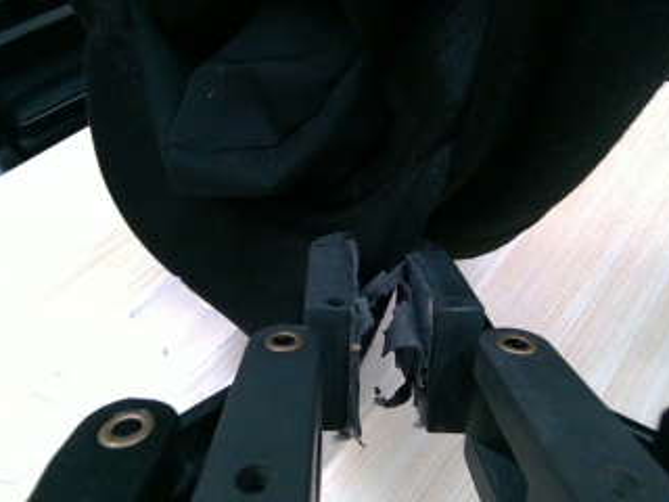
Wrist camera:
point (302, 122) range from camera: 0.14 meters.
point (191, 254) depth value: 0.21 meters.
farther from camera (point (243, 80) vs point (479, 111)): Point (243, 80).
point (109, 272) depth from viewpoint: 0.33 meters.
